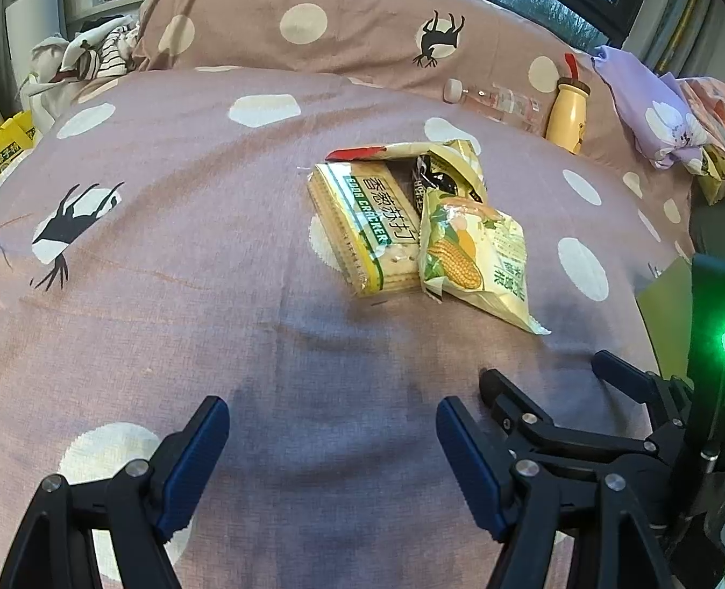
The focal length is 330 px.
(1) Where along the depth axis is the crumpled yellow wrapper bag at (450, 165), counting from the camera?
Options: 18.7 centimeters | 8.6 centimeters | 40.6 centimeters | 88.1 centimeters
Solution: 18.7 centimeters
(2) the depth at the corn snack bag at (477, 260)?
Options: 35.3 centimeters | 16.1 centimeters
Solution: 16.1 centimeters
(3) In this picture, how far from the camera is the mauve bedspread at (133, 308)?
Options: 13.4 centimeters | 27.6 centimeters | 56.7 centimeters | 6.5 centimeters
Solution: 13.4 centimeters
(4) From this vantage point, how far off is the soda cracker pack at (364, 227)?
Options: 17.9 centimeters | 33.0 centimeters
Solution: 17.9 centimeters
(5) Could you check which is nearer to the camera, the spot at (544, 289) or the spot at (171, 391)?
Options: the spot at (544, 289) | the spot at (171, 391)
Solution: the spot at (171, 391)
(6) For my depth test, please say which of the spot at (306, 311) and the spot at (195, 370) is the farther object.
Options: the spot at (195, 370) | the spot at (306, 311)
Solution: the spot at (306, 311)
